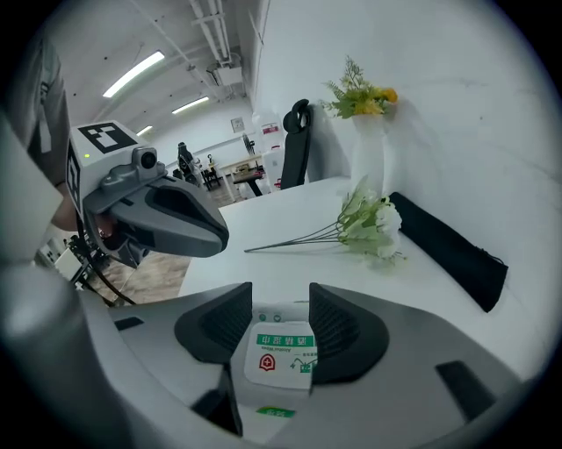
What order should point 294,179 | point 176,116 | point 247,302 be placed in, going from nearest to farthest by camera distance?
1. point 247,302
2. point 294,179
3. point 176,116

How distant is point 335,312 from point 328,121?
72.6 cm

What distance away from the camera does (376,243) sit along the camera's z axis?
160 millimetres

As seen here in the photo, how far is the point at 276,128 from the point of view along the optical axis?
1296 mm

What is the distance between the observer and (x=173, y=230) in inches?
3.37

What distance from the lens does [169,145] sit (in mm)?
3873

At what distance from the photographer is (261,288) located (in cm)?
20.6

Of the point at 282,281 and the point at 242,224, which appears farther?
the point at 242,224

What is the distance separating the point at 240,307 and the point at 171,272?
2.15 metres

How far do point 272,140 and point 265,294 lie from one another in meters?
1.57

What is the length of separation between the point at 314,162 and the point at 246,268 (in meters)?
0.79

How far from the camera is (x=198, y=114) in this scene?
3.61 metres

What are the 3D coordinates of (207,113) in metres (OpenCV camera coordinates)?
(-2.765, -4.007, 3.700)

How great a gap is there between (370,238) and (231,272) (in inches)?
9.85

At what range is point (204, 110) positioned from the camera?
141.95 inches

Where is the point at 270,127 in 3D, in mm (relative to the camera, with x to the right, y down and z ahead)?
(-140, -1039, 1278)

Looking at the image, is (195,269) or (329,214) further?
(329,214)

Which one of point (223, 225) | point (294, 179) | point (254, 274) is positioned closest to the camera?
point (223, 225)

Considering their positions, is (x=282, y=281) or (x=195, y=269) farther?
(x=195, y=269)

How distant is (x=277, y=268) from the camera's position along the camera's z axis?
0.23 meters

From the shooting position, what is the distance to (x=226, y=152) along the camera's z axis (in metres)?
4.66

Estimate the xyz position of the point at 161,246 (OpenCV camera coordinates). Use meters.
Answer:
(-0.096, 0.020, 0.082)

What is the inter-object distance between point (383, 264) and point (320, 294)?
0.621ft
